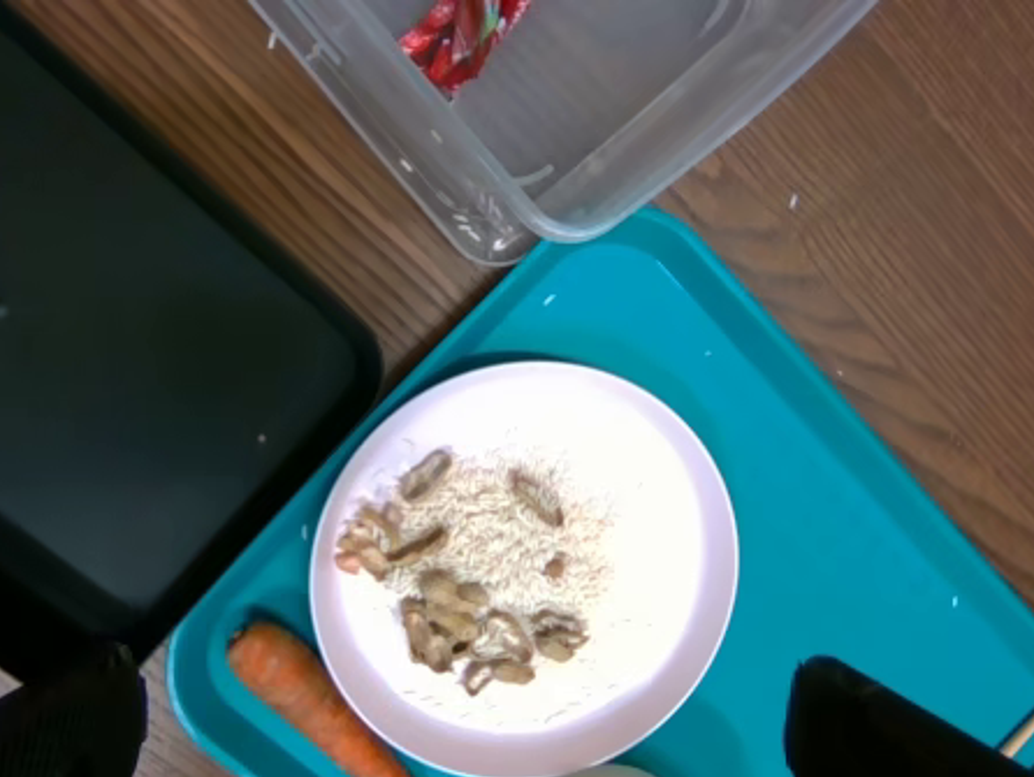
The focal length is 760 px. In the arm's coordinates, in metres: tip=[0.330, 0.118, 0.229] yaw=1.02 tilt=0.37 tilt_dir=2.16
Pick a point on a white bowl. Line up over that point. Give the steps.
White bowl: pixel (555, 407)
Going straight down, the gripper lands at: (379, 437)
Offset right in the image ≈ 0.076 m
Offset up in the image ≈ 0.012 m
Image right, in the arm's axes = (cos(yaw), sin(yaw)) = (cos(1.02), sin(1.02)) = (0.523, 0.852)
Image up, in the arm's axes = (-sin(yaw), cos(yaw)) = (-0.852, 0.523)
Move = offset right · image right + offset up · image up = 0.076 · (0.523, 0.852) + 0.012 · (-0.852, 0.523) = (0.030, 0.071) m
Goal = tip + move = (0.330, 0.118) + (0.030, 0.071) = (0.360, 0.189) m
Distance to move = √(0.030² + 0.071²) = 0.077 m
Lined up before the move (within 0.02 m)? 0.077 ≥ 0.02, so no
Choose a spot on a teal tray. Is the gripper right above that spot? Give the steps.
Teal tray: pixel (870, 590)
Going straight down, the gripper lands at: (379, 437)
Offset right in the image ≈ 0.240 m
Offset up in the image ≈ -0.080 m
Image right, in the arm's axes = (cos(yaw), sin(yaw)) = (cos(1.02), sin(1.02)) = (0.523, 0.852)
Image up, in the arm's axes = (-sin(yaw), cos(yaw)) = (-0.852, 0.523)
Move = offset right · image right + offset up · image up = 0.240 · (0.523, 0.852) + (-0.080) · (-0.852, 0.523) = (0.194, 0.163) m
Goal = tip + move = (0.330, 0.118) + (0.194, 0.163) = (0.524, 0.281) m
Distance to move = √(0.194² + 0.163²) = 0.253 m
Lined up (within 0.02 m)? 0.253 ≥ 0.02, so no
